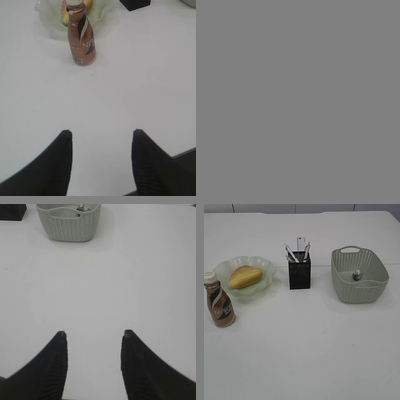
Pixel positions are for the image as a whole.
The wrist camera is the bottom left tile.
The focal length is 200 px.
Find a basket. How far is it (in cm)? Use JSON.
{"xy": [69, 227], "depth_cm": 48.2}
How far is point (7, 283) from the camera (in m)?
0.437
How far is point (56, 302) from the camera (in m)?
0.411
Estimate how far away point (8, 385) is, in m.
0.067
